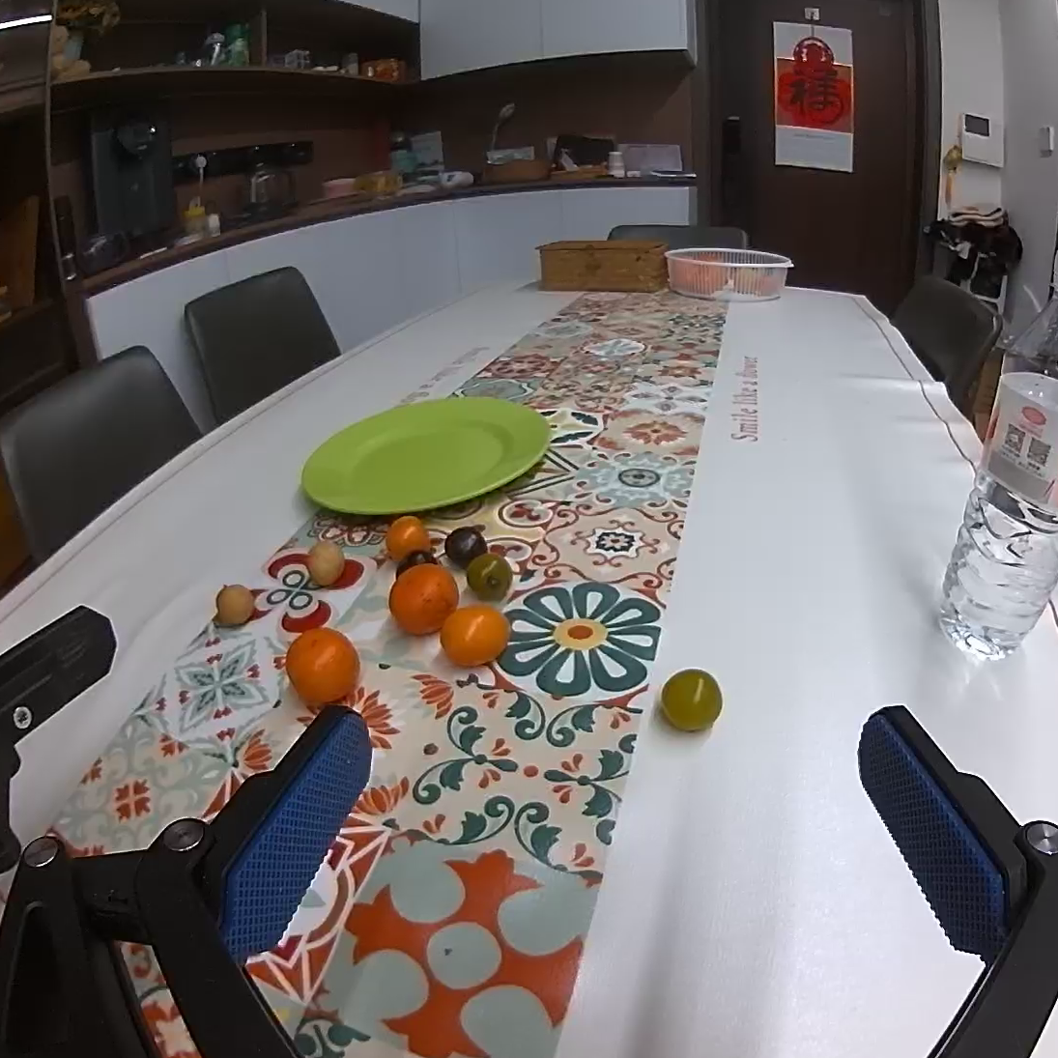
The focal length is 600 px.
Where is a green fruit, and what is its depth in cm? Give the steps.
Pixel: (690, 696)
Opposite edges: (660, 700), (721, 700)
Apparent size = 721 - 660 = 61 px
Actual size ≈ 2.8 cm
Distance = focal length × actual size / apparent size = 600 × 2.8 / 61 = 27.5 cm
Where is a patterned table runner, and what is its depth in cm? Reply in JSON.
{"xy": [421, 971], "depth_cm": 16.9}
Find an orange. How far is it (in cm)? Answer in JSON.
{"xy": [421, 600], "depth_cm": 31.1}
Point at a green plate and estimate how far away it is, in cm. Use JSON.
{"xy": [443, 452], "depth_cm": 52.0}
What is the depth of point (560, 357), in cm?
76.4
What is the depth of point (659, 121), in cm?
193.4
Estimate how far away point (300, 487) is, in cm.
48.9
